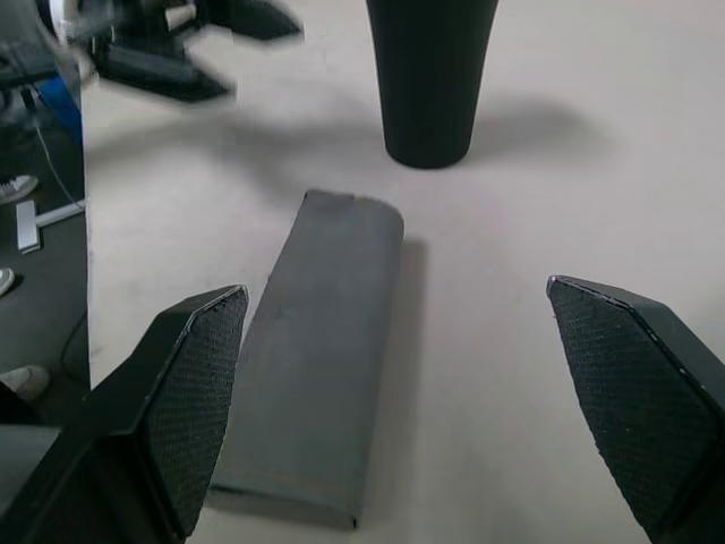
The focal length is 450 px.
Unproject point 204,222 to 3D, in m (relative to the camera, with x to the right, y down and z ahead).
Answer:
(-0.086, -0.028, 0.251)

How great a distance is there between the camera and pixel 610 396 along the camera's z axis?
77 mm

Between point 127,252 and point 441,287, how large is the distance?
167mm

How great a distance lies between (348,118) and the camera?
12.47 inches

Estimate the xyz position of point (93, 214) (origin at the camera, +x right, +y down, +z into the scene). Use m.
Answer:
(-0.158, -0.035, 0.266)

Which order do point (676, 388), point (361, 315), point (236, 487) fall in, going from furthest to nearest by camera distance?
point (361, 315), point (236, 487), point (676, 388)

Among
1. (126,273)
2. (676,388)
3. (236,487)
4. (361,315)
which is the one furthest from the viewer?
(126,273)

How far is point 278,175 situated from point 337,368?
163 mm

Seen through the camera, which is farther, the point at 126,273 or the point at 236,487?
the point at 126,273

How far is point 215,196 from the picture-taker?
0.267 meters

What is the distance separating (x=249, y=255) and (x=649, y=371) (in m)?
0.193

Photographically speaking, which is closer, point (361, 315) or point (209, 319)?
point (209, 319)

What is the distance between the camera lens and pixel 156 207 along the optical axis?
0.265 m

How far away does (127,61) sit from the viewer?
0.223m

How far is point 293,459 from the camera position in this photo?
0.428 ft

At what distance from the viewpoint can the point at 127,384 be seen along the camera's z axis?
0.204ft

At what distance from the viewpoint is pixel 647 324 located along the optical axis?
0.235 feet

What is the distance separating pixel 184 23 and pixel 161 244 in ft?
0.457

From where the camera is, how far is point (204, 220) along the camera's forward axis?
252mm

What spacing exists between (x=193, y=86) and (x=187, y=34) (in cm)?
7.7

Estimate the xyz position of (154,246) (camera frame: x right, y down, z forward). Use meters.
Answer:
(-0.110, -0.014, 0.242)

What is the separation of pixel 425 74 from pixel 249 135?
5.46 inches

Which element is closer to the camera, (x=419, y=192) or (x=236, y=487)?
(x=236, y=487)
